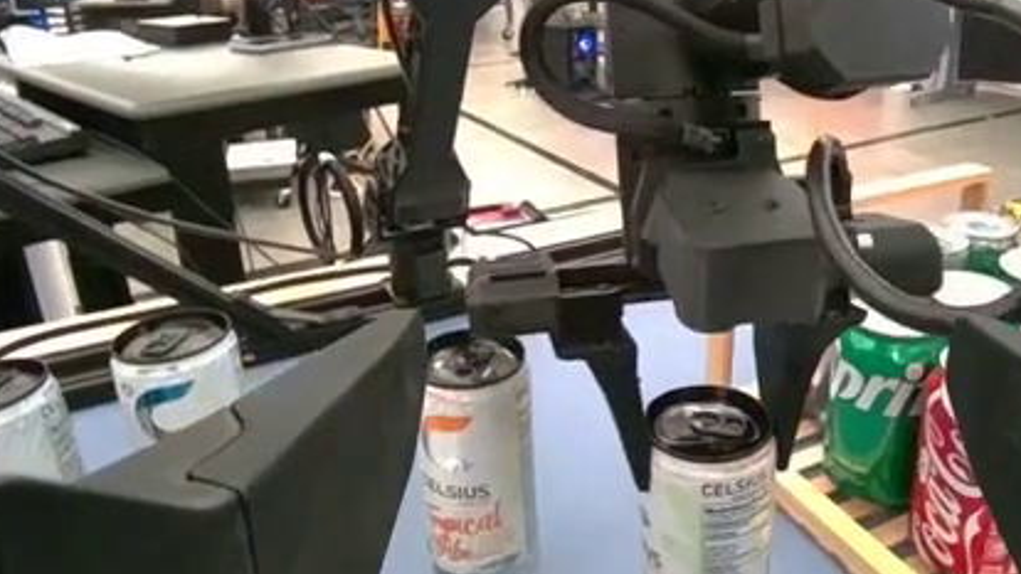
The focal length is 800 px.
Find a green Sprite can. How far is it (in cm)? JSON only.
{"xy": [891, 355], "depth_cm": 46.1}
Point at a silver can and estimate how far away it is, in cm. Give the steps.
Pixel: (479, 481)
Edge pixels: (424, 489), (532, 483)
Apparent size = √((532 - 424)² + (489 - 483)²) = 108 px
Actual size ≈ 5.1 cm
Distance from the camera = focal length × actual size / apparent size = 800 × 5.1 / 108 = 37.8 cm
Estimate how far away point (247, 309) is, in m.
0.658
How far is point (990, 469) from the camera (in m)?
0.095
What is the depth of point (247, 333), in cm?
66.2
